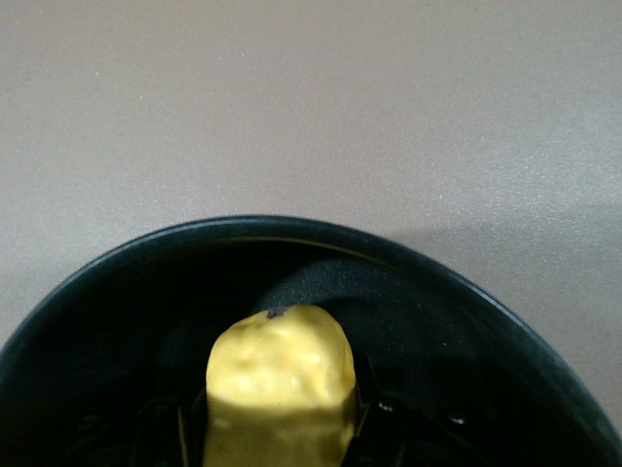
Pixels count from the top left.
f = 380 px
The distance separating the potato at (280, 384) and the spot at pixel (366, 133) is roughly 11 centimetres.
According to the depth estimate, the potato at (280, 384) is 11 centimetres from the camera.
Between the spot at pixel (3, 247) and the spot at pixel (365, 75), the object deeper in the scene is the spot at pixel (3, 247).
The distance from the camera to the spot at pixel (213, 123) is 18 centimetres.
